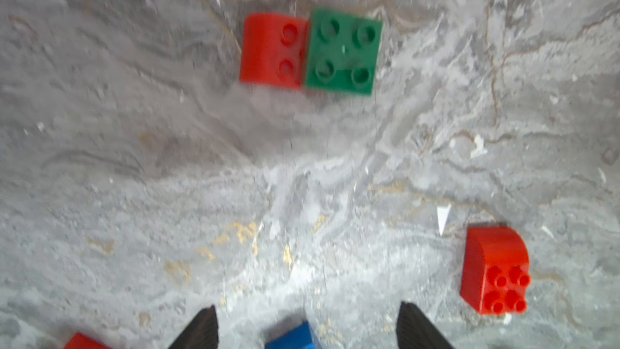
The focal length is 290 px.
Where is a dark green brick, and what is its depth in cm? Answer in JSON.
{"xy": [345, 37], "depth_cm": 12.9}
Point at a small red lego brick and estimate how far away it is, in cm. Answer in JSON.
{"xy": [496, 279], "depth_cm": 17.6}
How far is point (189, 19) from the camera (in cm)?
15.0
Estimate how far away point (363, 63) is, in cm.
13.0
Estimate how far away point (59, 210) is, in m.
0.15
